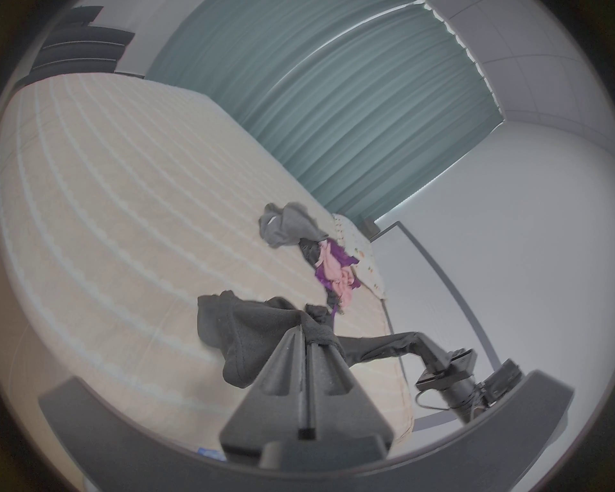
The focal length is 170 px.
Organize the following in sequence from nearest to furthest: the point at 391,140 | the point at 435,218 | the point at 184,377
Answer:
1. the point at 184,377
2. the point at 435,218
3. the point at 391,140

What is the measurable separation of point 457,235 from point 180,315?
4.637 ft

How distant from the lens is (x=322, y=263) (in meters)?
0.641

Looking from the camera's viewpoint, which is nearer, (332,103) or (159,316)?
(159,316)

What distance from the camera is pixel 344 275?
0.637 m

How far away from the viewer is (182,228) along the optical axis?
0.296 m

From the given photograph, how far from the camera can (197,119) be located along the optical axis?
0.602 m

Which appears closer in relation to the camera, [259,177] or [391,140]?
[259,177]

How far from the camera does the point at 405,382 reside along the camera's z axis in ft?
1.883

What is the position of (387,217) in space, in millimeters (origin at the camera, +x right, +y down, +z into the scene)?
(857, -311, 1672)

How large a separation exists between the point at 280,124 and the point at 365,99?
0.816 metres

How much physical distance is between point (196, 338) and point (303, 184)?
1637 millimetres

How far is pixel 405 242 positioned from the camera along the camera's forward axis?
4.014 ft

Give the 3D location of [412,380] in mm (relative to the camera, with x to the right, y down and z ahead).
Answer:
(497, 634, 569)

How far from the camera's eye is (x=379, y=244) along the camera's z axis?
1429 millimetres

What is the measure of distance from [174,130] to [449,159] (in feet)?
7.447

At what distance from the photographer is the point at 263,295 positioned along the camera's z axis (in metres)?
0.373

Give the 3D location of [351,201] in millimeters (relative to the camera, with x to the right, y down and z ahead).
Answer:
(469, -481, 1715)

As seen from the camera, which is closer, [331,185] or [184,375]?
[184,375]

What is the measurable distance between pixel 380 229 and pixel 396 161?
71.8 centimetres

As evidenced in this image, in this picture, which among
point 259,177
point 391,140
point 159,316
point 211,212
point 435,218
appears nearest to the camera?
point 159,316

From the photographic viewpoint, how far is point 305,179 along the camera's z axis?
1.616 meters

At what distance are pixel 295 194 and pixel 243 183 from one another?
458 millimetres
